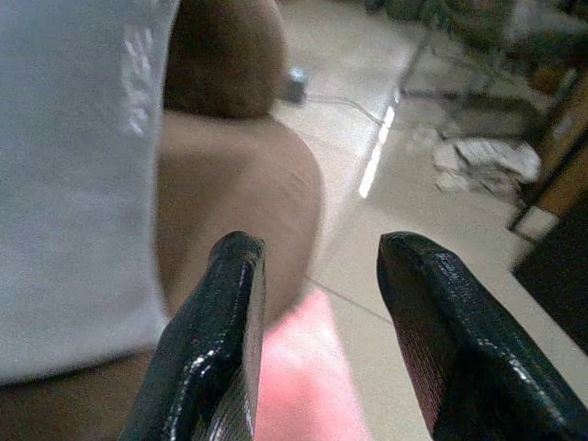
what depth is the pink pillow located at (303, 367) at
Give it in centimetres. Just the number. 45.4
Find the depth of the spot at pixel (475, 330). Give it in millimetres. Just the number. 59
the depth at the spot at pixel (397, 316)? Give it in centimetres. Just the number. 9.1
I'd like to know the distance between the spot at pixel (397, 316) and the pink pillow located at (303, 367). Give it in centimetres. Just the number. 39.6
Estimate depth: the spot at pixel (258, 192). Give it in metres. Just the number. 0.536
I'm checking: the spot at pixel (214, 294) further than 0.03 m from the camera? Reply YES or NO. YES.
